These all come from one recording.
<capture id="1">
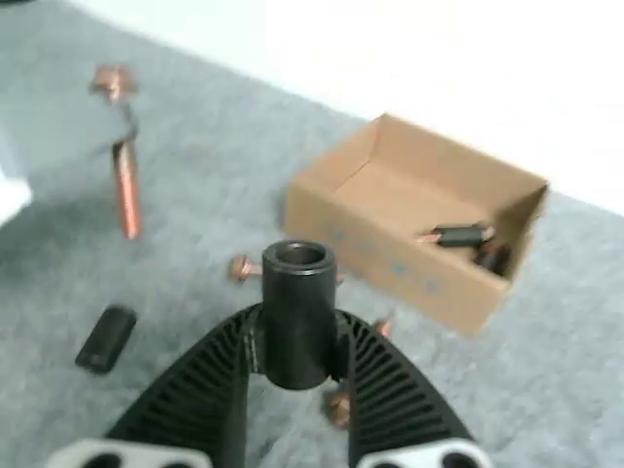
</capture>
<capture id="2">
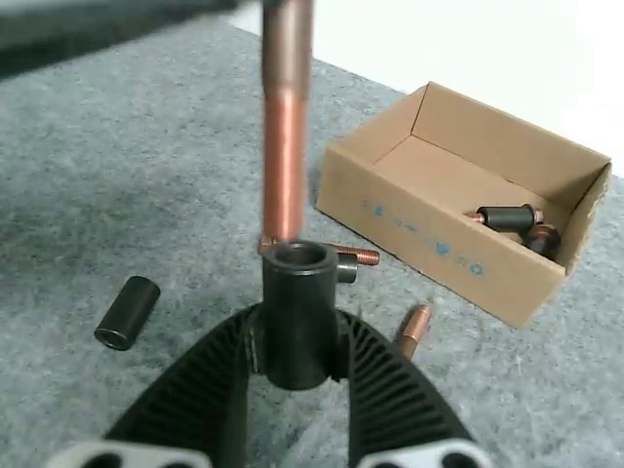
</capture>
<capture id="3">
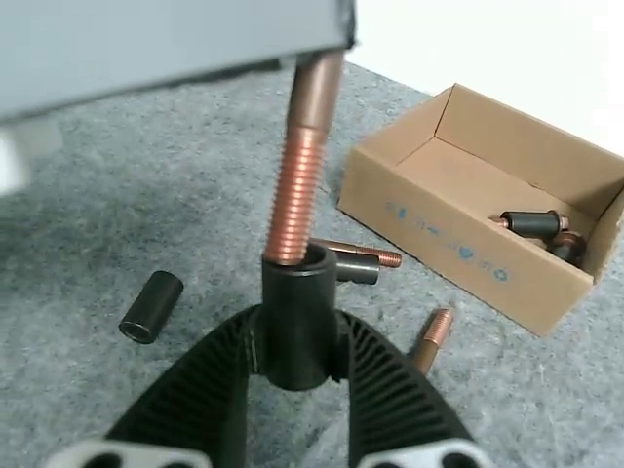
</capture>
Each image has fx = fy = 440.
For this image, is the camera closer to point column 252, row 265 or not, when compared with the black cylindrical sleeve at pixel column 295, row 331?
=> No
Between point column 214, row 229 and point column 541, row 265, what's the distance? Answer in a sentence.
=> It comes to 18.8 centimeters.
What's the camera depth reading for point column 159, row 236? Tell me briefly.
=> 26.6 centimeters, roughly.
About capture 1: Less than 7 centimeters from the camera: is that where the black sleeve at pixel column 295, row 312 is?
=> No
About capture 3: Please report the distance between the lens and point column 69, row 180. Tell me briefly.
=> Depth: 29.0 centimeters.
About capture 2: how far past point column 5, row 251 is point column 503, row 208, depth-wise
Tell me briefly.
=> by 6.2 centimeters
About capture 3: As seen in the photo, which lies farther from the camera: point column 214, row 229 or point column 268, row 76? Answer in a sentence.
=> That's point column 268, row 76.
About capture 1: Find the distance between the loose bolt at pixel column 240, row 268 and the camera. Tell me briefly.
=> 27.9 centimeters, roughly.
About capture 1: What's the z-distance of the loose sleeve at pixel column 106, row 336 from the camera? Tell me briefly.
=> About 22.9 centimeters.
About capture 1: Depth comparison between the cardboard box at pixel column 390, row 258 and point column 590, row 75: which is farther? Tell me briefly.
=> Farther: point column 590, row 75
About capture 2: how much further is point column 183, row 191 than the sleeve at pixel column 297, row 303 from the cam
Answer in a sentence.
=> I'd say 19.7 centimeters.
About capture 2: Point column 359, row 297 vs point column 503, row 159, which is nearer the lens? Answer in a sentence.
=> Point column 359, row 297 is the nearer one.
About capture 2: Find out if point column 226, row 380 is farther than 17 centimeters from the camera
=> No
